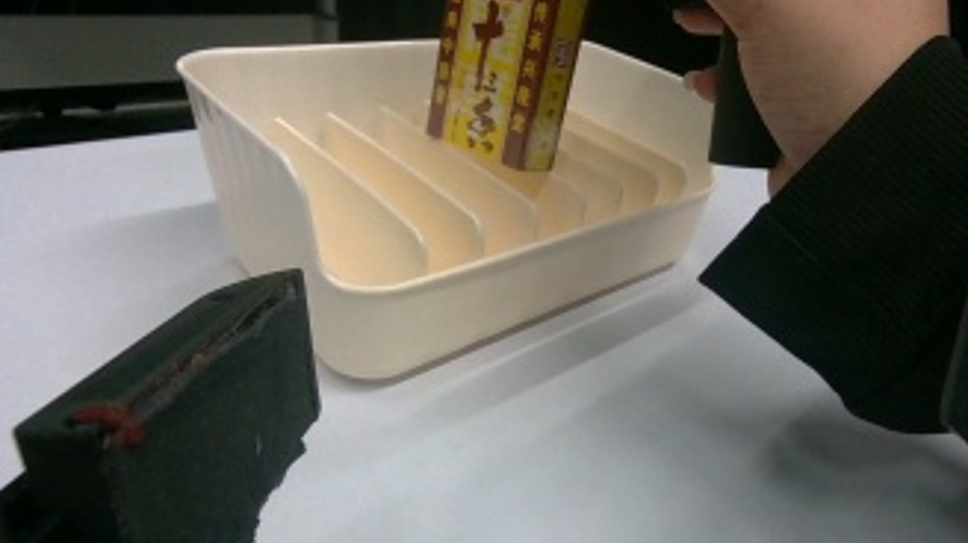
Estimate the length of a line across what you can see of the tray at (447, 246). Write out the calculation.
Actual size ≈ 22.2 cm
Edges: (222, 216), (703, 198)
Apparent size = √((703 - 222)² + (216 - 198)²) = 481 px
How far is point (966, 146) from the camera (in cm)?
16.2
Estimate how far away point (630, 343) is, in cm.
29.4
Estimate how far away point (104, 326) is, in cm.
25.0
